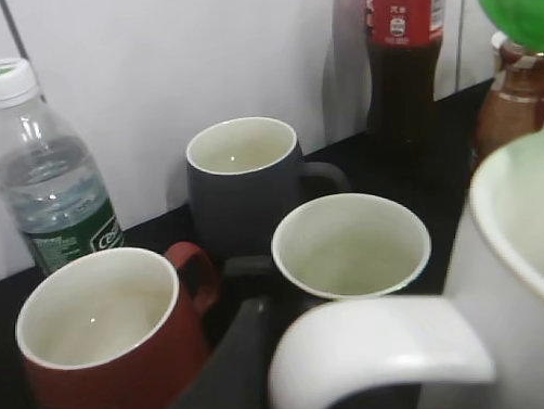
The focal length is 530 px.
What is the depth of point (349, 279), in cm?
31.2
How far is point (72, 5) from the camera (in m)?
0.33
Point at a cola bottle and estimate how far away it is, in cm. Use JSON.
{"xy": [400, 41], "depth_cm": 39.9}
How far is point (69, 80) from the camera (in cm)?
35.1
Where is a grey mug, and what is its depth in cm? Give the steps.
Location: (244, 178)
Edge pixels: (195, 224), (298, 142)
Apparent size = √((298 − 195)² + (224 − 142)²) = 132 px
Real size ≈ 9.1 cm
Depth = focal length × real size ÷ apparent size = 530 × 9.1 ÷ 132 = 36.5 cm
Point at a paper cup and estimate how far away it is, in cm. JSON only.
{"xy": [352, 242], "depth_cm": 30.7}
